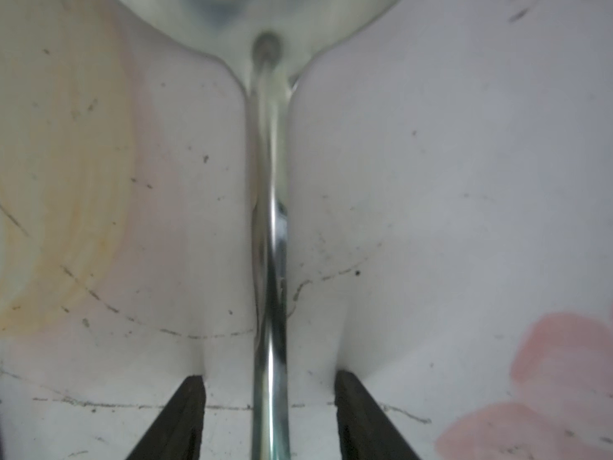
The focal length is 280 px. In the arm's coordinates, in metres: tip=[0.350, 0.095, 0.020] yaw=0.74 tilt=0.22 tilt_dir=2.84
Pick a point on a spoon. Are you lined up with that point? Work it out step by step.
Spoon: pixel (264, 28)
Going straight down, the gripper lands at: (269, 381)
Error right in the image ~ -0.002 m
Error up in the image ~ 0.100 m
Image right, in the arm's axes = (cos(yaw), sin(yaw)) = (cos(0.74), sin(0.74)) = (0.738, 0.674)
Image up, in the arm's axes = (-sin(yaw), cos(yaw)) = (-0.674, 0.738)
Move = error right * image right + error up * image up = -0.002 * (0.738, 0.674) + 0.100 * (-0.674, 0.738) = (-0.069, 0.072) m
Goal = tip + move = (0.350, 0.095) + (-0.069, 0.072) = (0.281, 0.167) m
Distance to move = sqrt((-0.069)**2 + 0.072**2) = 0.100 m
Lined up (within 0.02 m)? 0.100 >= 0.02, so no
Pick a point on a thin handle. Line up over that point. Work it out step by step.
Thin handle: pixel (269, 88)
Going straight down, the gripper lands at: (269, 381)
Error right in the image ~ -0.001 m
Error up in the image ~ 0.088 m
Image right, in the arm's axes = (cos(yaw), sin(yaw)) = (cos(0.74), sin(0.74)) = (0.738, 0.674)
Image up, in the arm's axes = (-sin(yaw), cos(yaw)) = (-0.674, 0.738)
Move = error right * image right + error up * image up = -0.001 * (0.738, 0.674) + 0.088 * (-0.674, 0.738) = (-0.060, 0.064) m
Goal = tip + move = (0.350, 0.095) + (-0.060, 0.064) = (0.290, 0.159) m
Distance to move = sqrt((-0.060)**2 + 0.064**2) = 0.088 m
Lined up before the move (within 0.02 m)? 0.088 >= 0.02, so no
